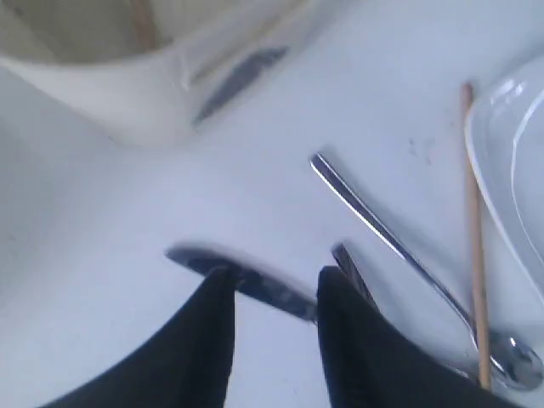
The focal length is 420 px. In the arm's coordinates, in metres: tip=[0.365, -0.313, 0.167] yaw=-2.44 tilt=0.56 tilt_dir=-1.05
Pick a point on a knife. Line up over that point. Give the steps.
Knife: pixel (263, 286)
Where the gripper would land: (246, 280)
Gap right in the image ≈ 0.010 m
Gap up in the image ≈ -0.003 m
Image right, in the arm's axes = (cos(yaw), sin(yaw)) = (cos(-2.44), sin(-2.44)) = (-0.764, -0.645)
Image up, in the arm's axes = (-sin(yaw), cos(yaw)) = (0.645, -0.764)
Move = gap right * image right + gap up * image up = 0.010 * (-0.764, -0.645) + (-0.003) * (0.645, -0.764) = (-0.010, -0.004) m
Goal = tip + move = (0.365, -0.313) + (-0.010, -0.004) = (0.355, -0.317) m
Distance to move = sqrt((-0.010)^2 + (-0.004)^2) = 0.011 m
Already lined up (within 0.02 m)? 0.011 < 0.02, so yes
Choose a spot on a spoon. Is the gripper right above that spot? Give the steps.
Spoon: pixel (518, 367)
Where the gripper would land: (246, 280)
Gap right in the image ≈ 0.156 m
Gap up in the image ≈ -0.047 m
Image right, in the arm's axes = (cos(yaw), sin(yaw)) = (cos(-2.44), sin(-2.44)) = (-0.764, -0.645)
Image up, in the arm's axes = (-sin(yaw), cos(yaw)) = (0.645, -0.764)
Move = gap right * image right + gap up * image up = 0.156 * (-0.764, -0.645) + (-0.047) * (0.645, -0.764) = (-0.149, -0.065) m
Goal = tip + move = (0.365, -0.313) + (-0.149, -0.065) = (0.216, -0.378) m
Distance to move = sqrt((-0.149)^2 + (-0.065)^2) = 0.163 m
Lined up (within 0.02 m)? 0.163 >= 0.02, so no
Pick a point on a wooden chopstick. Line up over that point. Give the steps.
Wooden chopstick: pixel (467, 93)
Where the gripper would land: (246, 280)
Gap right in the image ≈ 0.152 m
Gap up in the image ≈ 0.128 m
Image right, in the arm's axes = (cos(yaw), sin(yaw)) = (cos(-2.44), sin(-2.44)) = (-0.764, -0.645)
Image up, in the arm's axes = (-sin(yaw), cos(yaw)) = (0.645, -0.764)
Move = gap right * image right + gap up * image up = 0.152 * (-0.764, -0.645) + 0.128 * (0.645, -0.764) = (-0.034, -0.196) m
Goal = tip + move = (0.365, -0.313) + (-0.034, -0.196) = (0.331, -0.509) m
Distance to move = sqrt((-0.034)^2 + (-0.196)^2) = 0.199 m
Already lined up (within 0.02 m)? 0.199 >= 0.02, so no
